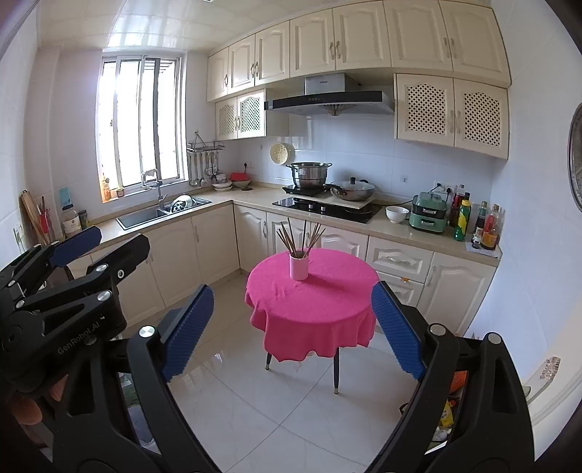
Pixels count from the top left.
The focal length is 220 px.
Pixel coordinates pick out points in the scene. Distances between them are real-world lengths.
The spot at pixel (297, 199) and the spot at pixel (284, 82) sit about ninety-seven centimetres from each other.
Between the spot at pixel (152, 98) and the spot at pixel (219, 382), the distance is two hundred forty-two centimetres.
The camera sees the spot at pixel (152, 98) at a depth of one hundred sixty-one centimetres.
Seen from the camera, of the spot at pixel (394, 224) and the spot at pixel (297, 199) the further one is the spot at pixel (297, 199).
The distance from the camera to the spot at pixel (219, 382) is one hundred four centimetres.
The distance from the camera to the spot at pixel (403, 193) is one hundred fifty-nine centimetres.
